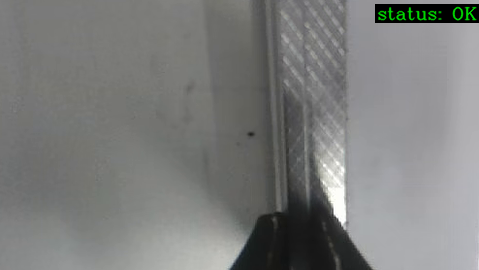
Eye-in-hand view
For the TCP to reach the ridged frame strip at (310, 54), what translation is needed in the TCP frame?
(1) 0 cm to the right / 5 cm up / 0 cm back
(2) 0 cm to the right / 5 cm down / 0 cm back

1

